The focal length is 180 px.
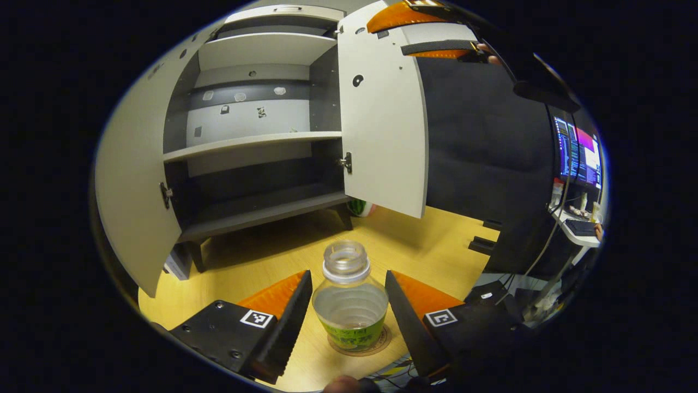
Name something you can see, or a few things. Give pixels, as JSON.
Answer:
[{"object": "coaster", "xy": [381, 343]}]

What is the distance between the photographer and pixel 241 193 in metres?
0.56

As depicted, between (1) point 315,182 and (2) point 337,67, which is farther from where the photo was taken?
(1) point 315,182

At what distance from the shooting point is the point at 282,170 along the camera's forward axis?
63.9 cm

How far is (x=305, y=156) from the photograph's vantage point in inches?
26.78

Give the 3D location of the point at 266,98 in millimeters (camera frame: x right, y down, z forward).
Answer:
(-310, -432, 505)

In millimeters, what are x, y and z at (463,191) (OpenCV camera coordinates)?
(517, -36, 663)

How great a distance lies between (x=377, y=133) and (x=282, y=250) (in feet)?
1.56

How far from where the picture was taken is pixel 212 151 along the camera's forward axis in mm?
302

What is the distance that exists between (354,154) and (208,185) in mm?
519

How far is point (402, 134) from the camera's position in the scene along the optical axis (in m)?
0.29

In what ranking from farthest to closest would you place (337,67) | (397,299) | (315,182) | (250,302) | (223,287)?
1. (315,182)
2. (337,67)
3. (223,287)
4. (397,299)
5. (250,302)

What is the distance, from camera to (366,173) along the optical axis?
410 millimetres

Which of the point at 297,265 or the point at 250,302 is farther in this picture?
the point at 297,265

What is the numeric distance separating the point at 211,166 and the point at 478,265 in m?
0.91

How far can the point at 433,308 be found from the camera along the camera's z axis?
0.252ft

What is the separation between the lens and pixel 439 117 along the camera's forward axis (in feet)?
2.08

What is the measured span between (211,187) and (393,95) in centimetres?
63.7
